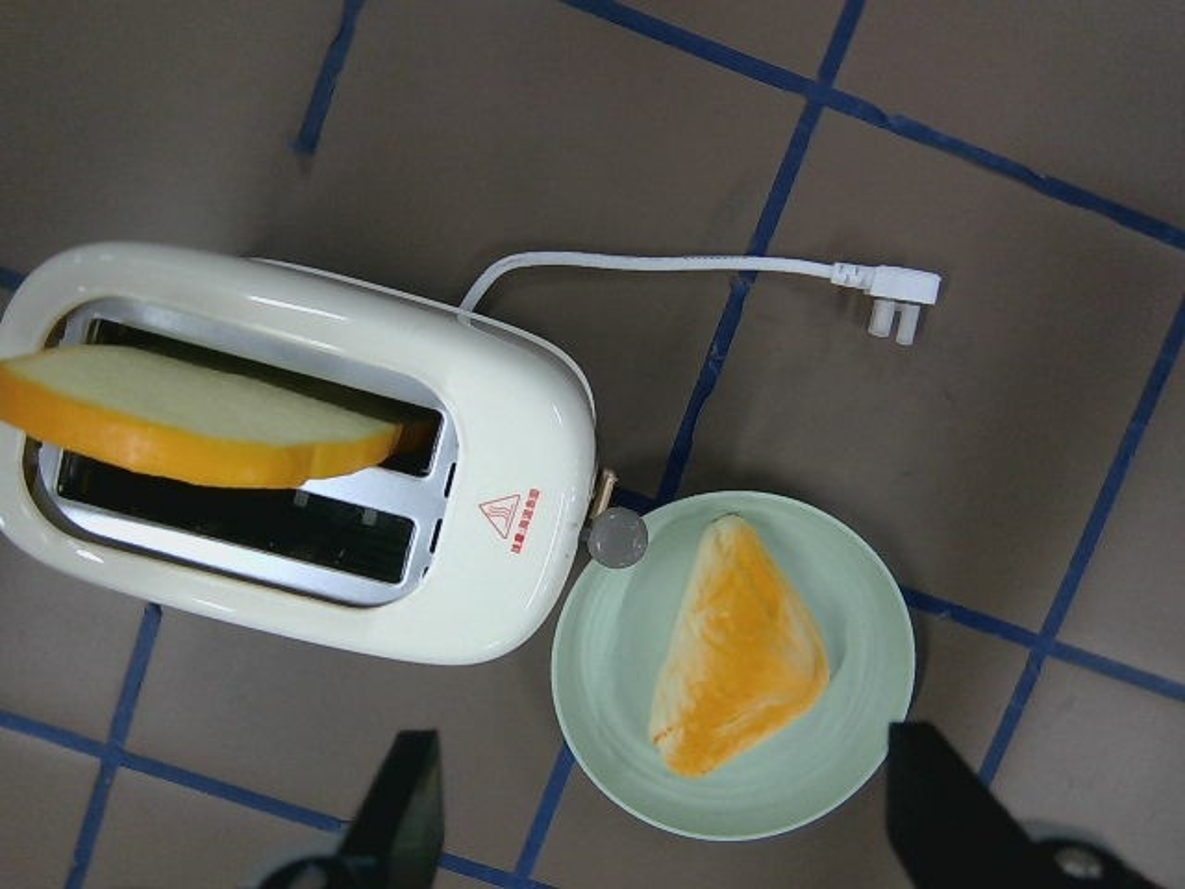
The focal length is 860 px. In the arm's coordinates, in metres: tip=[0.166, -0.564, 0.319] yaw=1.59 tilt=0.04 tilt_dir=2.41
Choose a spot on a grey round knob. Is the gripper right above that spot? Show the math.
Grey round knob: pixel (619, 538)
Going straight down, the gripper lands at: (617, 562)
Error right in the image ≈ 0.001 m
Error up in the image ≈ 0.010 m
Image right, in the arm's axes = (cos(yaw), sin(yaw)) = (cos(1.59), sin(1.59)) = (-0.019, 1.000)
Image up, in the arm's axes = (-sin(yaw), cos(yaw)) = (-1.000, -0.019)
Move = error right * image right + error up * image up = 0.001 * (-0.019, 1.000) + 0.010 * (-1.000, -0.019) = (-0.010, 0.001) m
Goal = tip + move = (0.166, -0.564) + (-0.010, 0.001) = (0.156, -0.563) m
Distance to move = sqrt((-0.010)^2 + 0.001^2) = 0.010 m
Lined up (within 0.02 m)? 0.010 < 0.02, so yes
